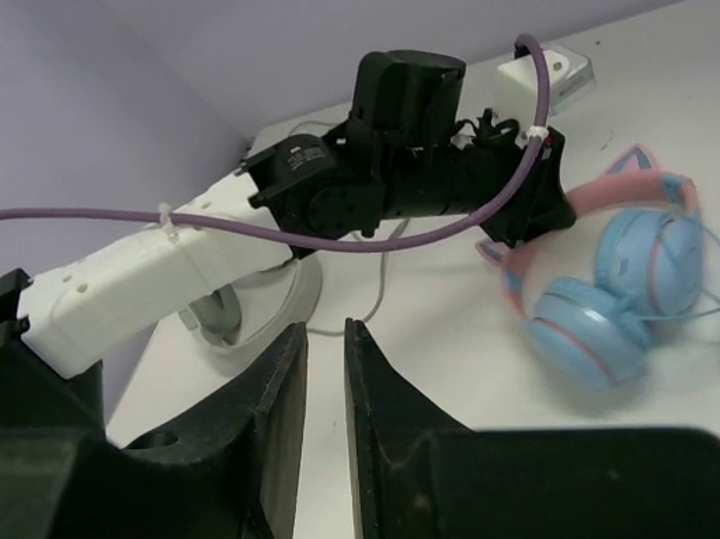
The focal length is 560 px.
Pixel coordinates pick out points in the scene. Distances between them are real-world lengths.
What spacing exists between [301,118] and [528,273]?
0.579 meters

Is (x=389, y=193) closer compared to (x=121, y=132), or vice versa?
(x=389, y=193)

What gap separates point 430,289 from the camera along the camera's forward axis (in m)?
0.575

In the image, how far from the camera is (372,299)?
0.618 meters

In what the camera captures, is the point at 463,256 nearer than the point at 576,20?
Yes

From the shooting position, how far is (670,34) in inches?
22.17

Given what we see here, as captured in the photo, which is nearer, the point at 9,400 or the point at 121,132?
the point at 9,400

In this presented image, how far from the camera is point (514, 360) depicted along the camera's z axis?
0.478m

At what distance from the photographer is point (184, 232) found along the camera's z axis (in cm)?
36.4

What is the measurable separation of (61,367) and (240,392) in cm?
32.1

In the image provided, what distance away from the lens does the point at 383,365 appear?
11.0 centimetres

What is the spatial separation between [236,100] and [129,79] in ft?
0.602

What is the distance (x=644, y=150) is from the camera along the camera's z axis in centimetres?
50.7

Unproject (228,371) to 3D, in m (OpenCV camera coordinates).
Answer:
(-0.168, 0.129, 0.702)

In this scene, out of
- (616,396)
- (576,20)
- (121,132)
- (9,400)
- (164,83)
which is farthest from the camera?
(164,83)

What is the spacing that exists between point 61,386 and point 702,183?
51.1 centimetres

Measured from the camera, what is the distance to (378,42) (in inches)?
30.42

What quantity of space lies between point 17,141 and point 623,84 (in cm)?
80.0

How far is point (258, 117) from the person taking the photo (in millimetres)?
1017

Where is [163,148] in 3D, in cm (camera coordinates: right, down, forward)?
(-34.5, -21.3, 95.9)

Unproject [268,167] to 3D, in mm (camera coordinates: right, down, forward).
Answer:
(-65, -73, 395)

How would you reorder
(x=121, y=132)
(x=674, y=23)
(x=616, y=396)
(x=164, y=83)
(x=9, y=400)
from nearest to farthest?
(x=9, y=400) → (x=616, y=396) → (x=674, y=23) → (x=121, y=132) → (x=164, y=83)

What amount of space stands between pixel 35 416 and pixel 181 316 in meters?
0.339
